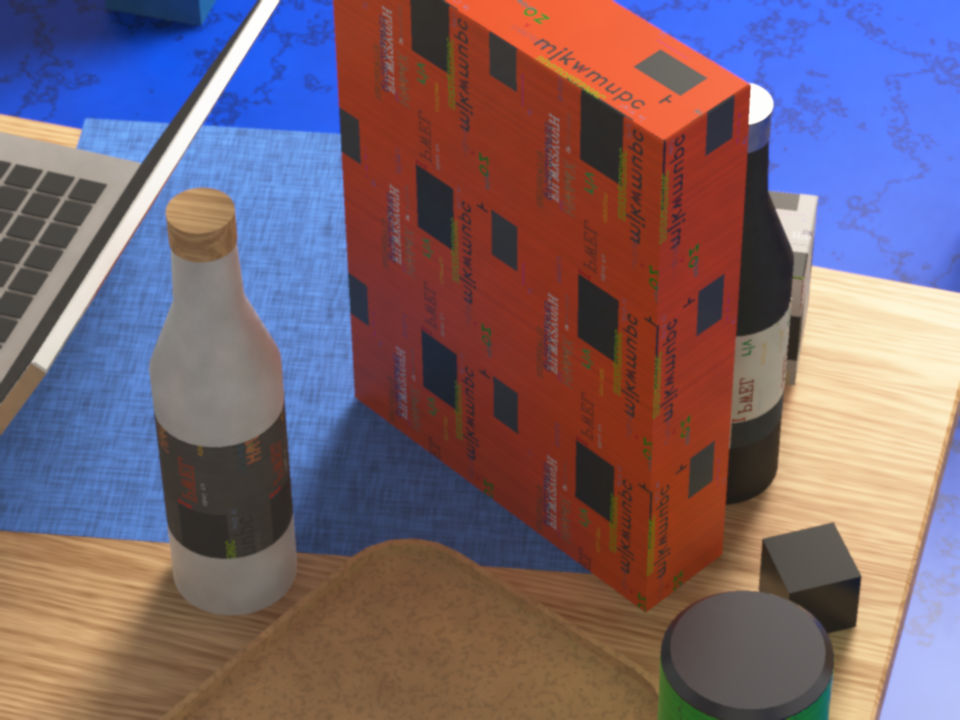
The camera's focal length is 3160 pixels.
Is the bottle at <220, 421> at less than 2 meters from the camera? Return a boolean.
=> True
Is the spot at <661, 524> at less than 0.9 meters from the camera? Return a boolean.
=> False
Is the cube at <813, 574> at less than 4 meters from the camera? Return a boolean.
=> True
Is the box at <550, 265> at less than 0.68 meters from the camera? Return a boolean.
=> False
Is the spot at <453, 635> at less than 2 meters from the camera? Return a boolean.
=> True
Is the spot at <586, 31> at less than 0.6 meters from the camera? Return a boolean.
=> False
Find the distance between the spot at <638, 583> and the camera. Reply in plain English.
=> Close to 1.49 meters.
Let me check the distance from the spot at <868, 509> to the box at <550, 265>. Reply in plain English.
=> I'd say 0.24 meters.
